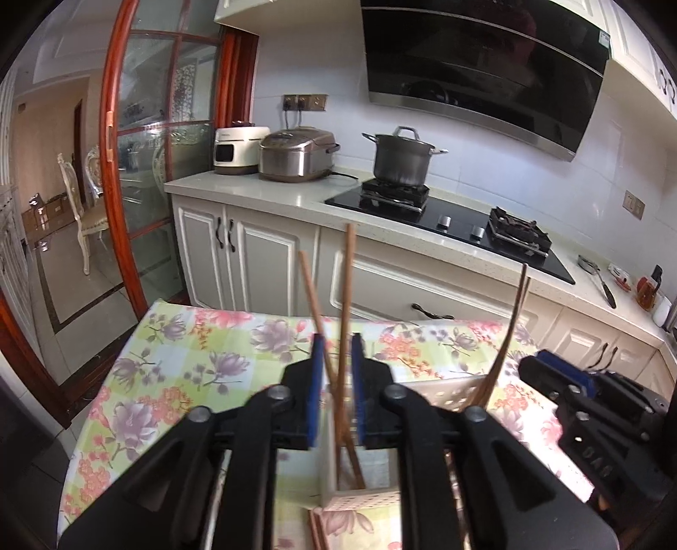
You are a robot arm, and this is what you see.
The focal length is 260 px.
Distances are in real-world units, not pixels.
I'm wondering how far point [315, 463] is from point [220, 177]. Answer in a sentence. From point [220, 177] to point [315, 463] it is 112.6 centimeters.
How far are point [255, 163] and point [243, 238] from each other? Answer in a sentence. The segment joining point [255, 163] and point [243, 238] has a length of 38.9 centimeters.
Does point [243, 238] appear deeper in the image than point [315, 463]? yes
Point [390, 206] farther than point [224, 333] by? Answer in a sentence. The front-to-back separation from point [224, 333] back to point [390, 206] is 39.3 centimeters.
